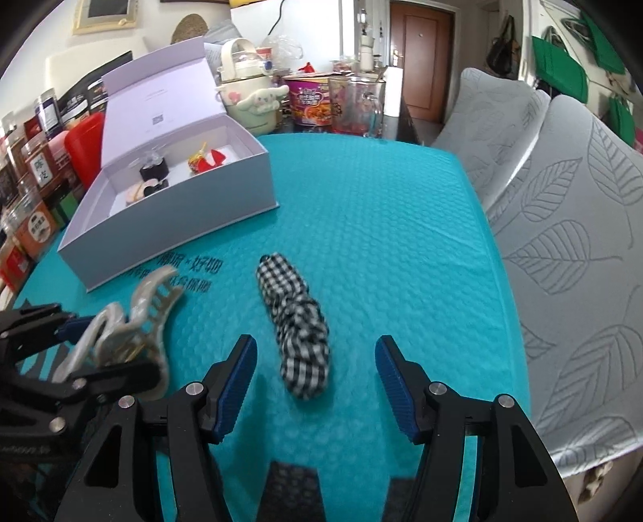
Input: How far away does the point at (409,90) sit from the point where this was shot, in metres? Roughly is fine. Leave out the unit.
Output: 2.67
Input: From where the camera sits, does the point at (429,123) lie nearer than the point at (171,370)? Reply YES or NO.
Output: NO
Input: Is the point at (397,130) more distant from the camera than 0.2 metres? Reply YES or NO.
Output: YES
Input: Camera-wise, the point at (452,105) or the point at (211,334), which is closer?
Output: point at (211,334)
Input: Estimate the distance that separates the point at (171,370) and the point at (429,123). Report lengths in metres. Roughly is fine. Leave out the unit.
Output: 3.92
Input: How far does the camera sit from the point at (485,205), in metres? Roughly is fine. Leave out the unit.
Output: 0.47
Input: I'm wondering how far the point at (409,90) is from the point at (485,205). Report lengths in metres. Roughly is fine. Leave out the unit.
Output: 3.46
